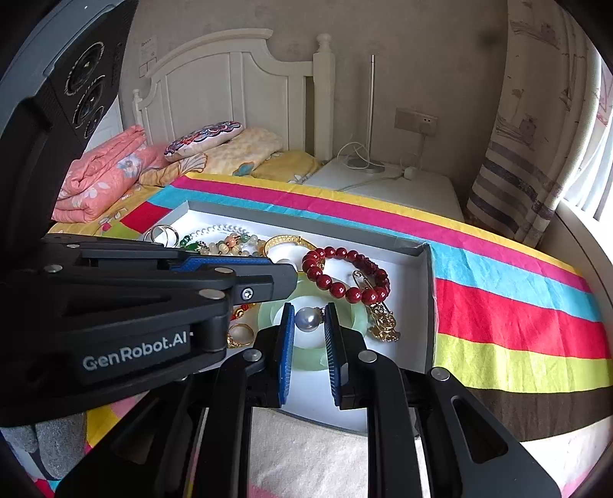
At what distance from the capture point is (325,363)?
136 mm

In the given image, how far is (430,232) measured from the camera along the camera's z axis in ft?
0.89

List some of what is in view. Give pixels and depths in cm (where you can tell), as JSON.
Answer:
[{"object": "jade bangle", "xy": [268, 318]}, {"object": "tray", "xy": [427, 307], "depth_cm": 15.8}]

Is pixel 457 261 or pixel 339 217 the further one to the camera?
pixel 339 217

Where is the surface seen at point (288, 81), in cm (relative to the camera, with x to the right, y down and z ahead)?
(-8.6, -74.3, 82.0)

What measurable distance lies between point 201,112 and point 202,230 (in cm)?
121.2

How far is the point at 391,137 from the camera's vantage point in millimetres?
856

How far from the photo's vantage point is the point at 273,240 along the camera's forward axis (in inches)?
9.14

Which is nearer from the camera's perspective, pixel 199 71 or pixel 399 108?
pixel 399 108

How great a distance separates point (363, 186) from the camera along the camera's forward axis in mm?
712

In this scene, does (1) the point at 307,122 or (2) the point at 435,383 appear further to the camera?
(1) the point at 307,122

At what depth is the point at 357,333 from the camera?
9.3 centimetres

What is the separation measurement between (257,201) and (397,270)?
0.22 metres

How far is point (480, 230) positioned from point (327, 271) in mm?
248

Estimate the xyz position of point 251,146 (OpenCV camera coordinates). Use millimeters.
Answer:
(-233, -438, 877)

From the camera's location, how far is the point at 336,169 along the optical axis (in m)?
0.83

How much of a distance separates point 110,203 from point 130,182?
0.511 feet

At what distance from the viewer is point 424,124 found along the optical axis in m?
0.76
